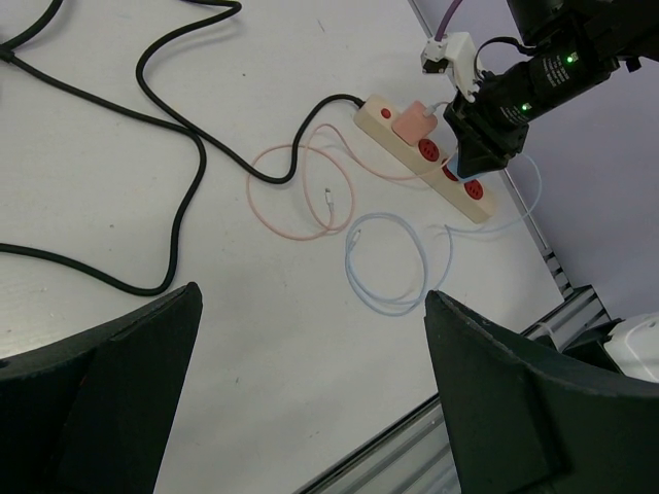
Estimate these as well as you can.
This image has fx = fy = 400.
The real width of the pink plug seen at (413, 126) is roughly 45 mm.
The pink plug seen at (413, 126) sits 526 mm from the camera.
The beige power strip seen at (475, 201) and the pink plug seen at (413, 126) sit about 149 mm from each other.
